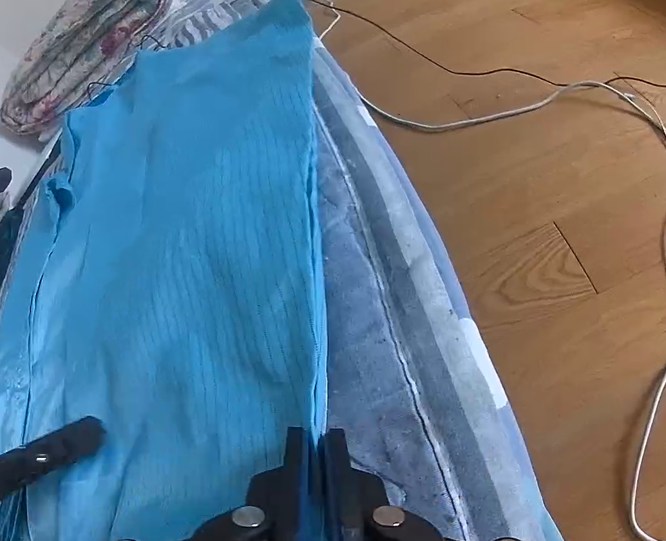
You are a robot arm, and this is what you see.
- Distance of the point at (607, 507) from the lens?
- 27.7 cm.
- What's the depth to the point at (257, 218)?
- 19.8 cm.
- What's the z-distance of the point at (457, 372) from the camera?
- 12.9 cm.
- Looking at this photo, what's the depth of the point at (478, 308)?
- 46.5 cm.
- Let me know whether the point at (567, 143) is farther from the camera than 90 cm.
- No.
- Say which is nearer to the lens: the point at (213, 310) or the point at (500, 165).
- The point at (213, 310).
